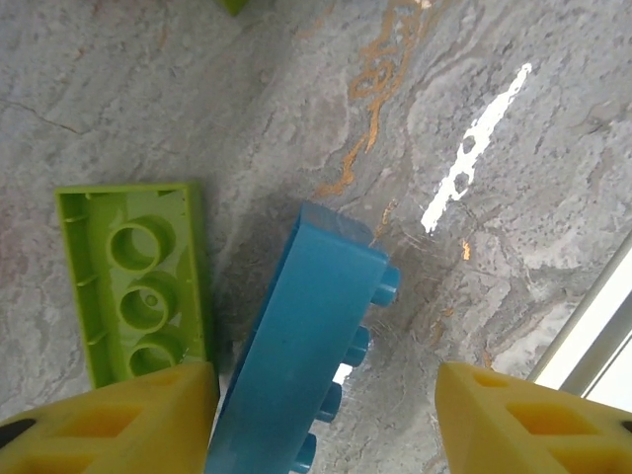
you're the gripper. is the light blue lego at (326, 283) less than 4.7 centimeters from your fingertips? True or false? True.
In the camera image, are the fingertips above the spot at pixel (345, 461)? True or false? True.
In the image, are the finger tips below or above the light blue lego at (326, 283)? Below.
